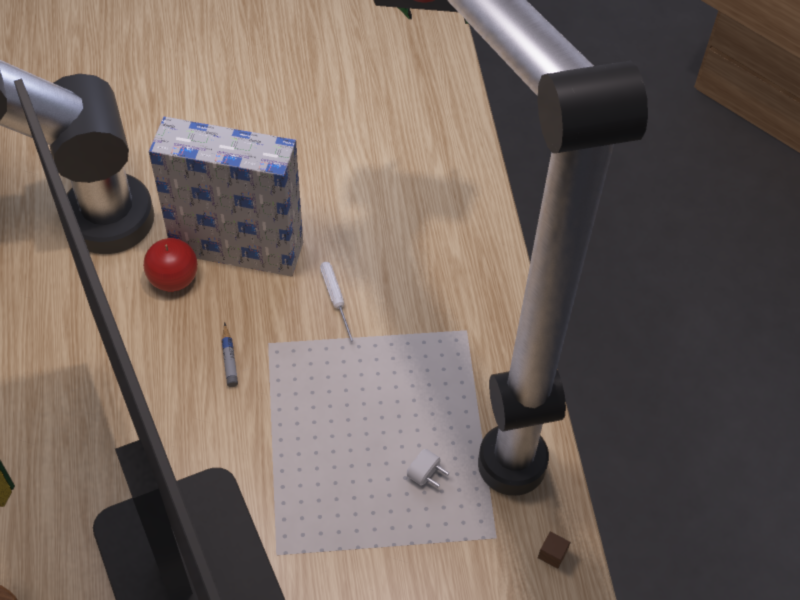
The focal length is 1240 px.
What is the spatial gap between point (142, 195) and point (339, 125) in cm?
30.2

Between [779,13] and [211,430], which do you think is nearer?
[211,430]

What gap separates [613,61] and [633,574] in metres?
1.28

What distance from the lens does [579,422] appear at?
2.40m

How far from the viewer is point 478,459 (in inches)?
57.09

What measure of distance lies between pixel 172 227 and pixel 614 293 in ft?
4.08

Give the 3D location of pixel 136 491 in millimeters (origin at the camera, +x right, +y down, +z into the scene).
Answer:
(-241, 175, 1130)

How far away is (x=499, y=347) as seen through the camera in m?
1.55

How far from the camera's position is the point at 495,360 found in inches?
60.76

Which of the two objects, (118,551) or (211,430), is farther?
(211,430)

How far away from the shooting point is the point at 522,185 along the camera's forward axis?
2725mm

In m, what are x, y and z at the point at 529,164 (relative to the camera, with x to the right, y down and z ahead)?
(0.289, -0.302, 2.759)

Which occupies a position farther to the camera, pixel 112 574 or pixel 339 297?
pixel 339 297

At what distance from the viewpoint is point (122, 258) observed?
161.6 centimetres

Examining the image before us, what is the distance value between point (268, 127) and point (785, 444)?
124.1 centimetres

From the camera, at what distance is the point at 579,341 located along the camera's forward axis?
2503 millimetres

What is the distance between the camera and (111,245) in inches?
63.04

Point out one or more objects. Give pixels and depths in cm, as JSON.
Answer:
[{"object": "marker", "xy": [229, 358], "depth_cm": 152.0}, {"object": "screwdriver", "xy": [334, 291], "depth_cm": 157.7}]
